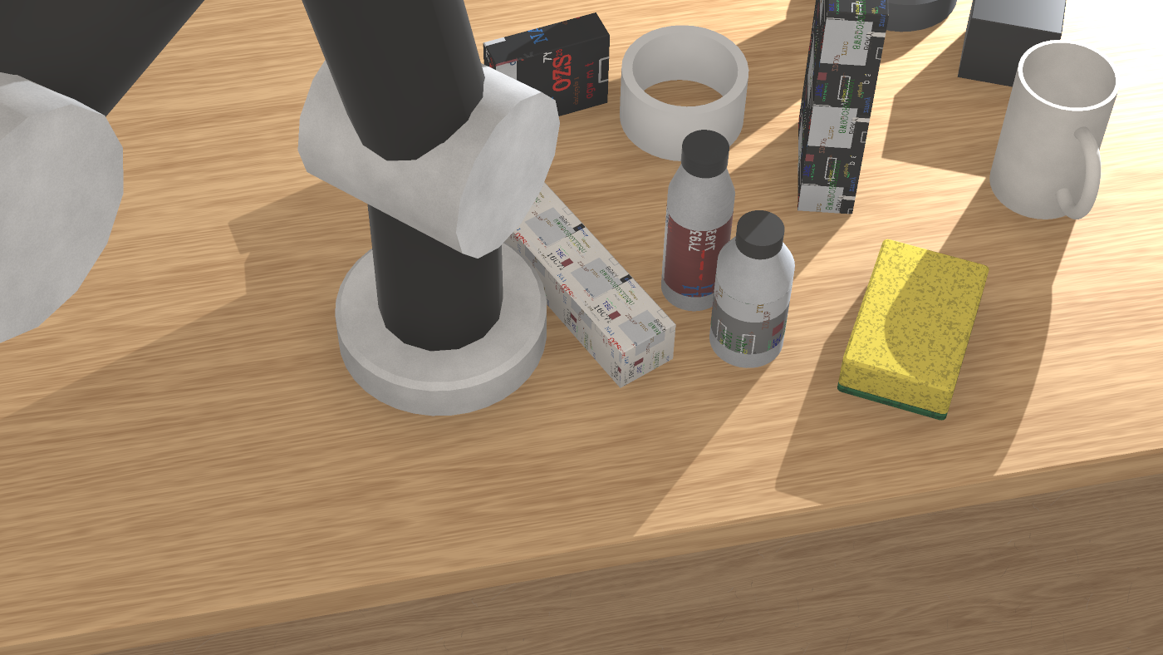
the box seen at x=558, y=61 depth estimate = 1.40 meters.
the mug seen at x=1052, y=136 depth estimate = 1.32 meters.
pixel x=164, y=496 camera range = 1.23 meters.
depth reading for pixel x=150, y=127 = 1.43 meters.
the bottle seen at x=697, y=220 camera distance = 1.26 meters.
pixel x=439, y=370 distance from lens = 1.25 meters.
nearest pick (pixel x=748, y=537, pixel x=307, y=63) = Pixel x=748, y=537.
